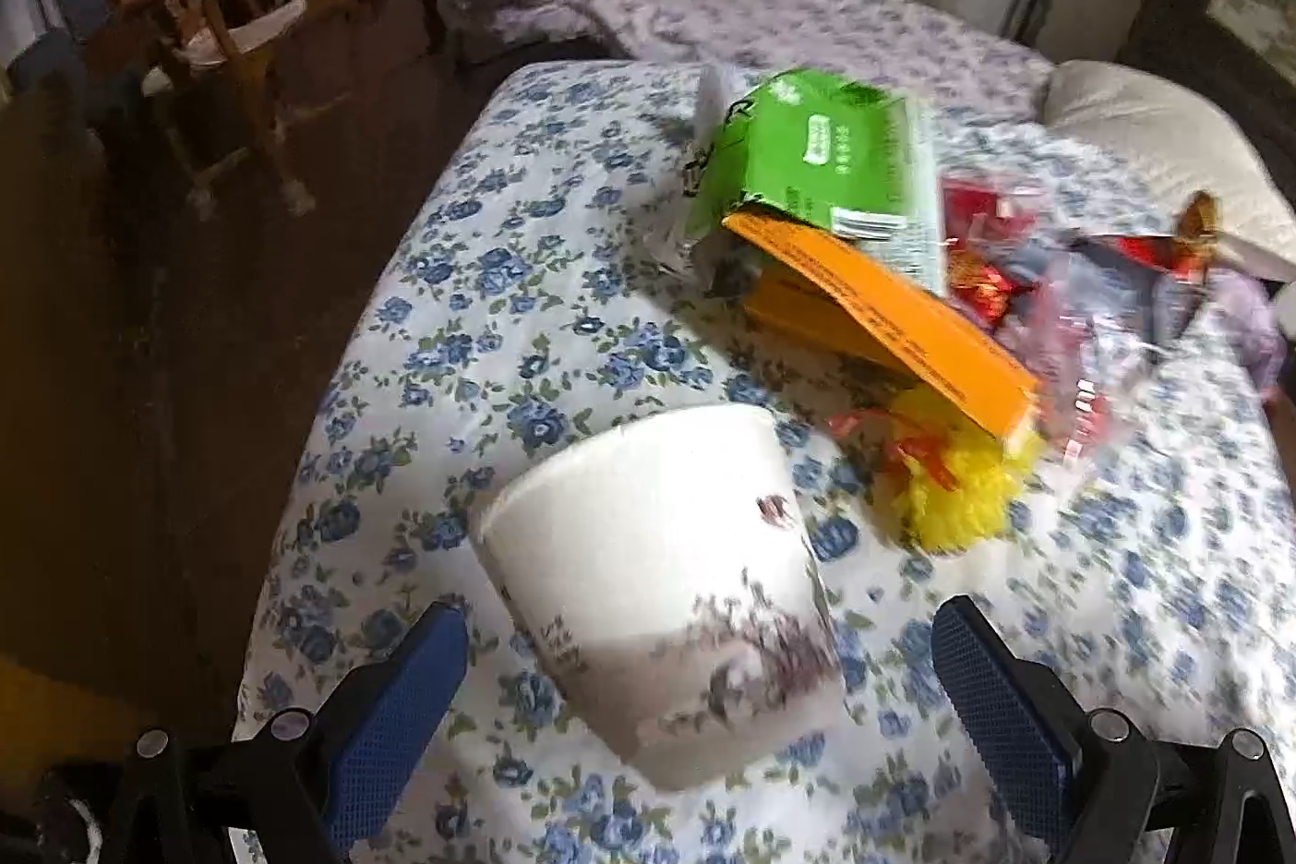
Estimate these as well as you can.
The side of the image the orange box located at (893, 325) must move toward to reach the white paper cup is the left.
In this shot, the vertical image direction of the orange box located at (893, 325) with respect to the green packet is down.
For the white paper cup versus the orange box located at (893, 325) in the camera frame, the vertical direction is down.
